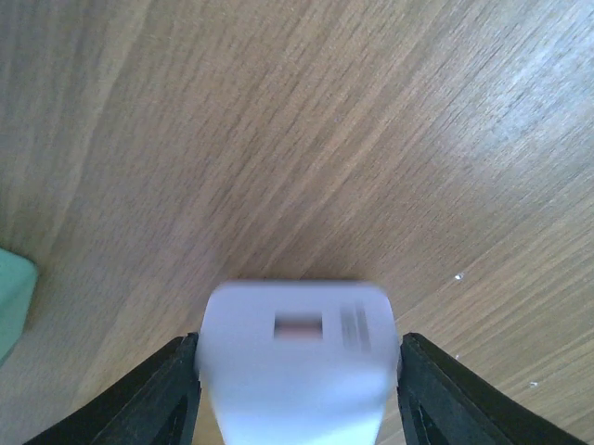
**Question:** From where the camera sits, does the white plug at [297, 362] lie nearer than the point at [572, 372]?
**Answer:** yes

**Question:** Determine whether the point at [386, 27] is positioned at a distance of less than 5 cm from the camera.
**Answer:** no

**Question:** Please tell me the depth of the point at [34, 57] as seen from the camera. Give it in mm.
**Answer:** approx. 77 mm

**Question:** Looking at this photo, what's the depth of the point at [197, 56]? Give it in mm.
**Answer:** approx. 76 mm

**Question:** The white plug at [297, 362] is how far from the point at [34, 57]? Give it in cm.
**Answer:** approx. 8.9 cm

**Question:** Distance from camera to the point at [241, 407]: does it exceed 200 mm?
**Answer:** no

